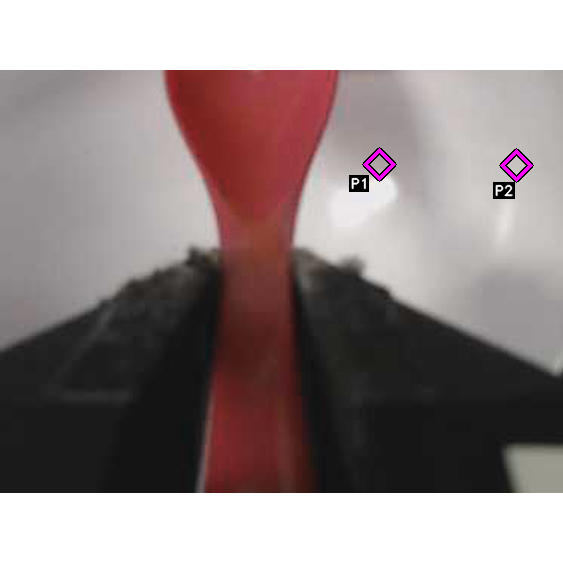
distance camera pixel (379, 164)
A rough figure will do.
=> 24 cm
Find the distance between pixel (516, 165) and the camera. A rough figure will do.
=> 20 cm
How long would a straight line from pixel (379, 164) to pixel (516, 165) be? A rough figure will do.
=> 5 cm
